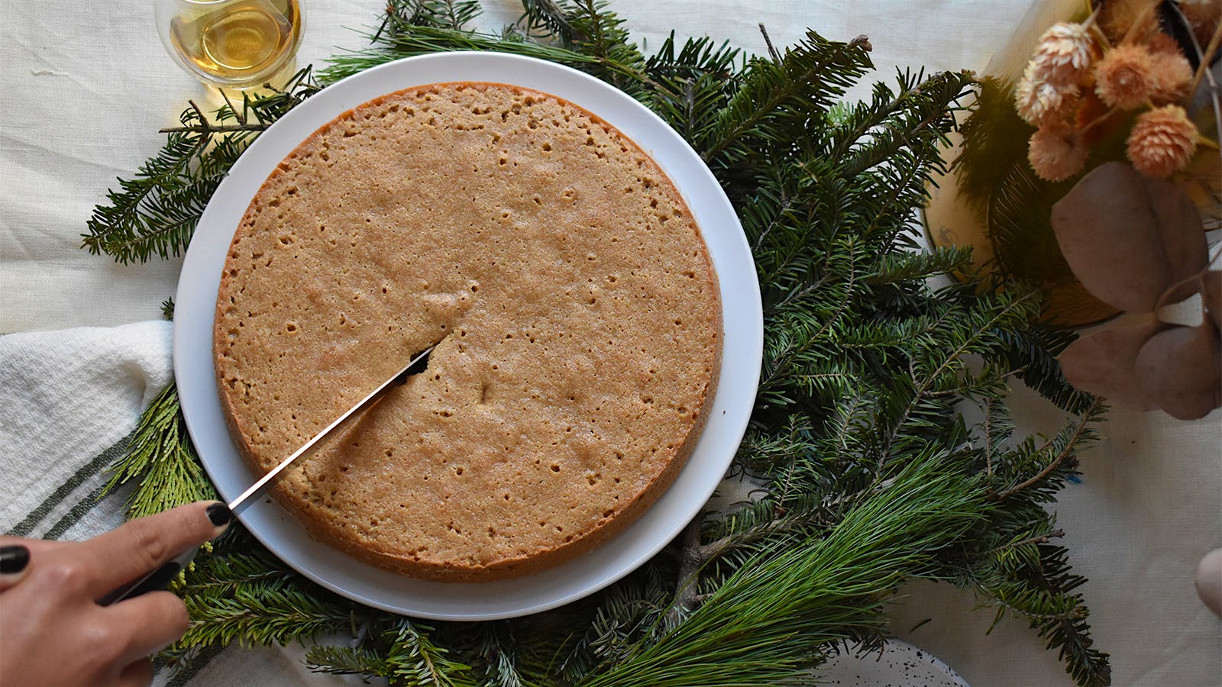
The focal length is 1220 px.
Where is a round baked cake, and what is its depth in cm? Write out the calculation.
Location: (500, 318)
Edges: (225, 266), (712, 391)
Size in the image = sqrt((712 - 225)**2 + (391 - 266)**2) = 503 px
Real size ~ 23.7 cm
Depth = focal length * real size / size in the image = 1220 * 23.7 / 503 = 57.5 cm
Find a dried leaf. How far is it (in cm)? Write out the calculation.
Location: (1129, 236)
Edges: (1065, 197), (1191, 274)
Size in the image = sqrt((1191 - 1065)**2 + (274 - 197)**2) = 148 px
Real size ~ 5.7 cm
Depth = focal length * real size / size in the image = 1220 * 5.7 / 148 = 47.0 cm
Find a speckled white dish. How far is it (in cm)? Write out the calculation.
Location: (545, 581)
Edges: (174, 356), (761, 331)
Size in the image = sqrt((761 - 174)**2 + (356 - 331)**2) = 588 px
Real size ~ 28.3 cm
Depth = focal length * real size / size in the image = 1220 * 28.3 / 588 = 58.7 cm
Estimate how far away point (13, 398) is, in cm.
58.3
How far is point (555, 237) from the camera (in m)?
0.578
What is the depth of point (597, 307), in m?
0.575
